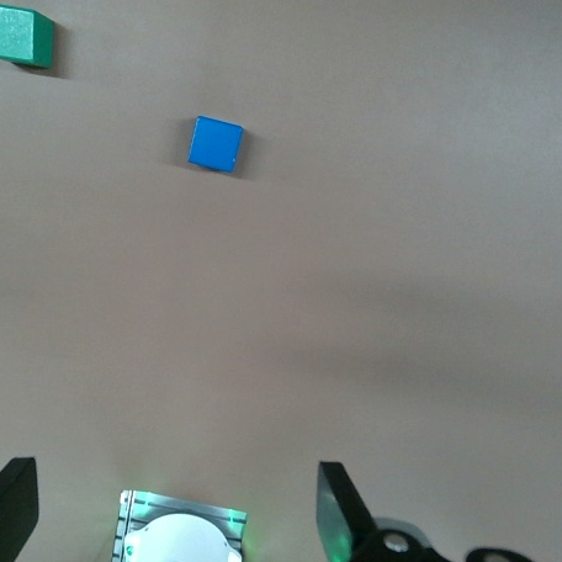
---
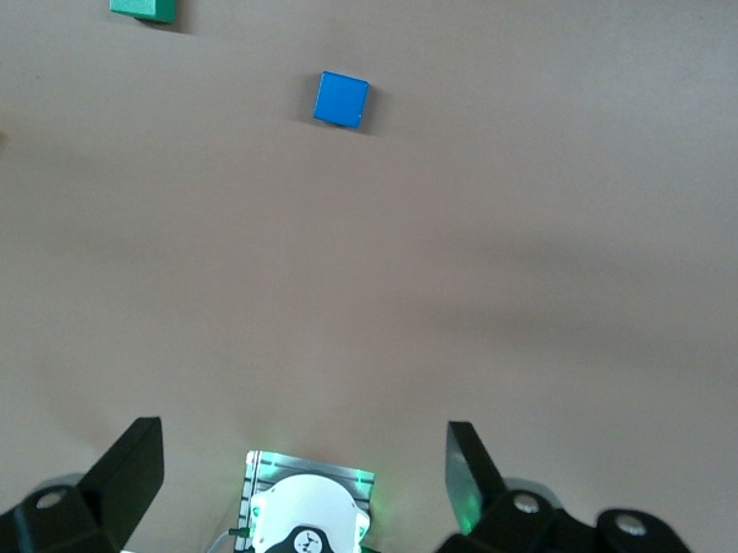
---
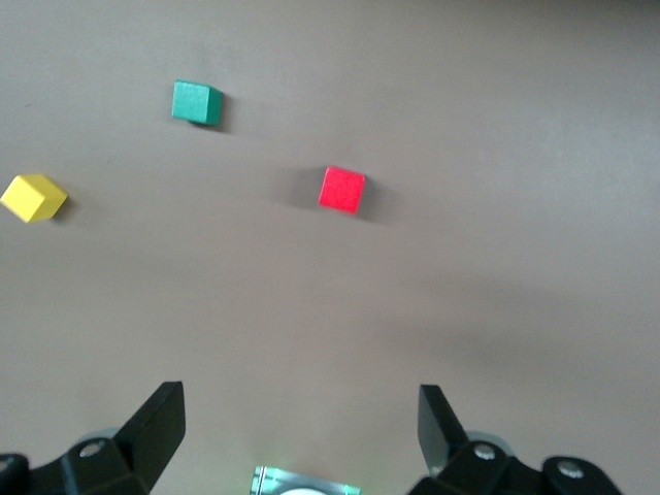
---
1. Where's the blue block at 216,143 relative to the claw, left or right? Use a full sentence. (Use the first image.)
Measured against the claw, the blue block at 216,143 lies right.
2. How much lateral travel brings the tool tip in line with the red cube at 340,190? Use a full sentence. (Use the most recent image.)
The off-center distance of the red cube at 340,190 from the gripper centerline is 2.5 cm right.
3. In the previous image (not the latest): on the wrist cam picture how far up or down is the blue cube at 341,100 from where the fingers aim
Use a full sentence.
From the hand camera's perspective, the blue cube at 341,100 is offset from the gripper centerline by 18.2 cm up.
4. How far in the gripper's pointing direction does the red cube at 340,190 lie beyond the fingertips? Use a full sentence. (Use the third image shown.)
The gripper's remaining advance to be level with the red cube at 340,190 is 37.2 cm.
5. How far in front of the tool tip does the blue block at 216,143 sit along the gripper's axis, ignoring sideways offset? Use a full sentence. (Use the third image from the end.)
In the gripper's forward direction, the gap from the tips to the blue block at 216,143 measures 37.0 cm.
